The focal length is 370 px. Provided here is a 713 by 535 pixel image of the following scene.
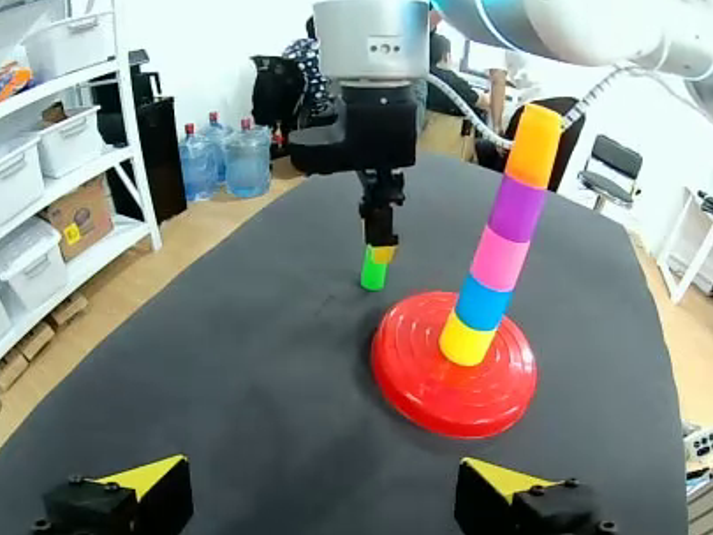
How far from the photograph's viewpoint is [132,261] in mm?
1537

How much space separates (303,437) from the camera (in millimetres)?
277

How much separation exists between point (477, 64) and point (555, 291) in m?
2.36

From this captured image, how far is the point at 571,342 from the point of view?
406 millimetres

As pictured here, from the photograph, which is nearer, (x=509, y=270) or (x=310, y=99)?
(x=509, y=270)

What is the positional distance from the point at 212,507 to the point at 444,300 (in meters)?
0.31

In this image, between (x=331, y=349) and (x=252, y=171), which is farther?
(x=252, y=171)

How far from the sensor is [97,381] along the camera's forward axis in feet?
0.94

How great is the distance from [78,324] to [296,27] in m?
2.62

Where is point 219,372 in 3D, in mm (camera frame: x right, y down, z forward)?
(-128, 96, 319)

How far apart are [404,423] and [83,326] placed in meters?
1.45

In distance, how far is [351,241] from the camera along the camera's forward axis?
1.709 feet

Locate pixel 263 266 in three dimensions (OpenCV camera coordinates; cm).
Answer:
(-11.6, -0.3, 45.6)

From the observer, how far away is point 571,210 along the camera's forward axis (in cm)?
74.7

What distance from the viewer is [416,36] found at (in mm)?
259

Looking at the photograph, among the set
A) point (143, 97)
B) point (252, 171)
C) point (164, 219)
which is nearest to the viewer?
point (143, 97)

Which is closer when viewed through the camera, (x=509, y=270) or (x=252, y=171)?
(x=509, y=270)

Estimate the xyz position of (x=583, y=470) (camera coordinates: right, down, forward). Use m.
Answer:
(0.224, 0.179, 0.265)

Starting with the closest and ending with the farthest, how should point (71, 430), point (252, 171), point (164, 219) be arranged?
point (71, 430)
point (164, 219)
point (252, 171)

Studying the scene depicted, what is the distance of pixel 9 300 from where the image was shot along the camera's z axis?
974 mm

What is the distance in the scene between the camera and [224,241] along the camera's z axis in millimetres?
493

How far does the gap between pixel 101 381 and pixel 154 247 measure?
1.51m

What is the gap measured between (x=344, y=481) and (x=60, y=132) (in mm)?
1472
